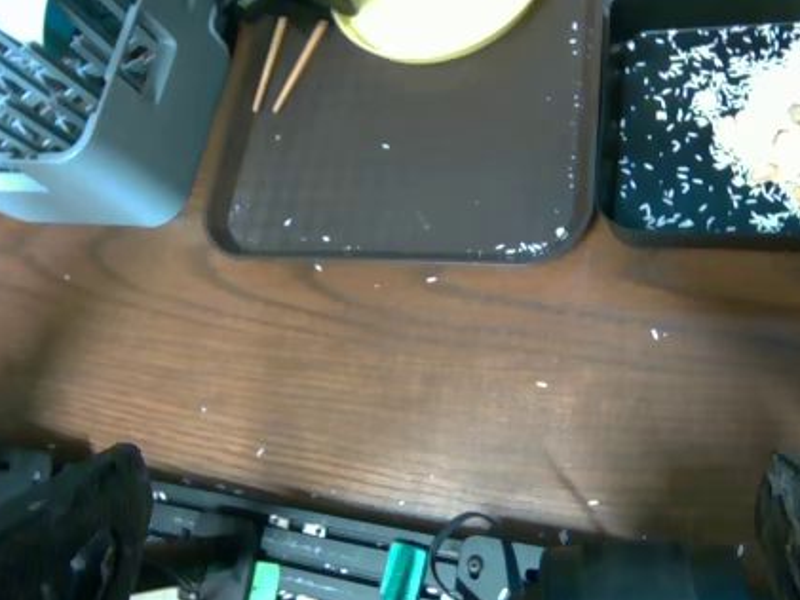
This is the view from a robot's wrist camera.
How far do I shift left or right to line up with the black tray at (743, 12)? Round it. Right 20 cm.
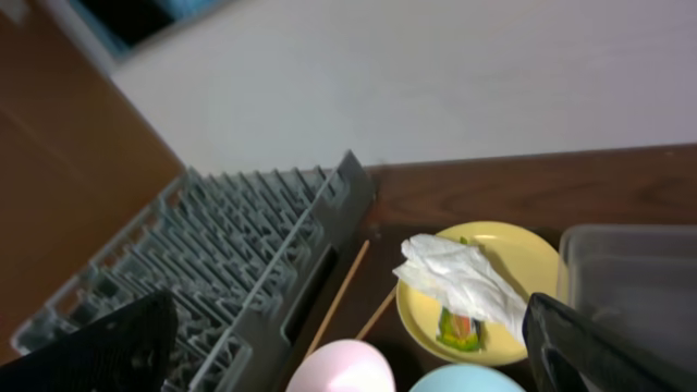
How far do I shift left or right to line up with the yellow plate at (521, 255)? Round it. Right 20 cm.
